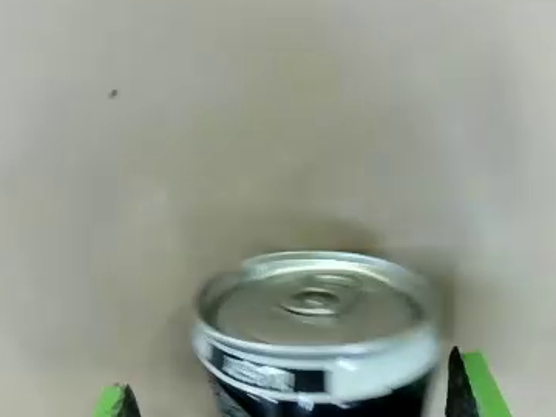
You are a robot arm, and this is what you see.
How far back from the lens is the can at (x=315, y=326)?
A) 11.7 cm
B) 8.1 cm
A) 11.7 cm
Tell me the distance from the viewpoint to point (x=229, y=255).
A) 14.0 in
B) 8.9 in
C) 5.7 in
C) 5.7 in
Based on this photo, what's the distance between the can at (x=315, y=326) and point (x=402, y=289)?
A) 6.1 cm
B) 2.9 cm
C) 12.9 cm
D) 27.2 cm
B) 2.9 cm
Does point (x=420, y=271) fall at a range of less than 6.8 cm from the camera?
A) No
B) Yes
A) No
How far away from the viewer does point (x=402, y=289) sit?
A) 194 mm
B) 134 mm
B) 134 mm
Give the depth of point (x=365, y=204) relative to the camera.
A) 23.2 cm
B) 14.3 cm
B) 14.3 cm
